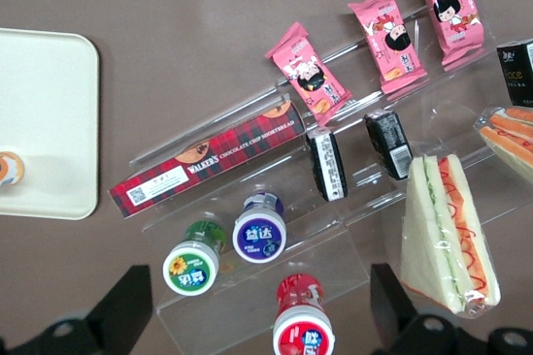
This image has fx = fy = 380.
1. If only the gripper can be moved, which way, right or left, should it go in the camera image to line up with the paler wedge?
right
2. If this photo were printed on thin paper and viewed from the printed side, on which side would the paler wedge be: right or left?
right
